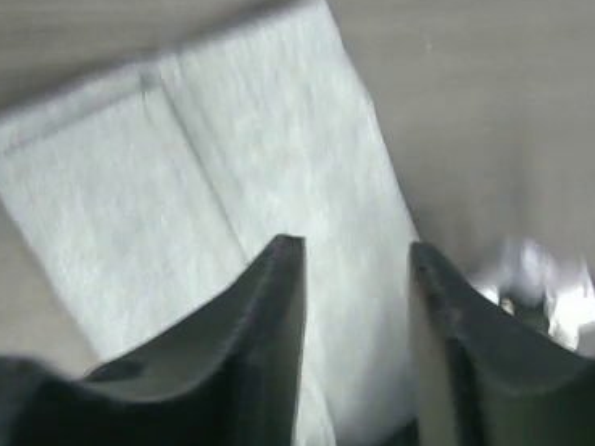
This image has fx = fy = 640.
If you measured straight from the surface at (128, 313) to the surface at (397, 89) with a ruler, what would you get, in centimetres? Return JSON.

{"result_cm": 17.3}

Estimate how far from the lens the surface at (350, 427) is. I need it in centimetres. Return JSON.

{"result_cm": 35.9}

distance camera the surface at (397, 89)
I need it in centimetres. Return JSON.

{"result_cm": 32.8}

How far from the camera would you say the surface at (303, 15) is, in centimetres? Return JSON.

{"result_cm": 30.0}

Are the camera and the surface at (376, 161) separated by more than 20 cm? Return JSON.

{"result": true}

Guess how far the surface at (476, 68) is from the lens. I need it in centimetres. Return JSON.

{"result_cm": 34.3}

